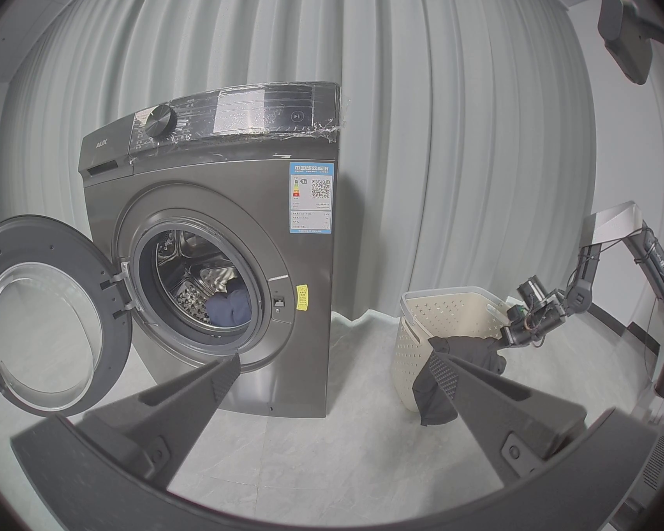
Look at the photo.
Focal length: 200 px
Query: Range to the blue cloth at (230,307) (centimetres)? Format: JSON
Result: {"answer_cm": 55.2}
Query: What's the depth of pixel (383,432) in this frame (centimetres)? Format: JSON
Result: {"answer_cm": 52.6}
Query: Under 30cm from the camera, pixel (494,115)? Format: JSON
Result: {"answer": false}
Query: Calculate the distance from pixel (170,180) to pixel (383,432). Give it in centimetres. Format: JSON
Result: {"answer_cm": 84.7}
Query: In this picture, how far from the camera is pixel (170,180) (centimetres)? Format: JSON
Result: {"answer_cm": 27.3}
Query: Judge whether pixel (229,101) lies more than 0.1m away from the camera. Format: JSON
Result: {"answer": true}
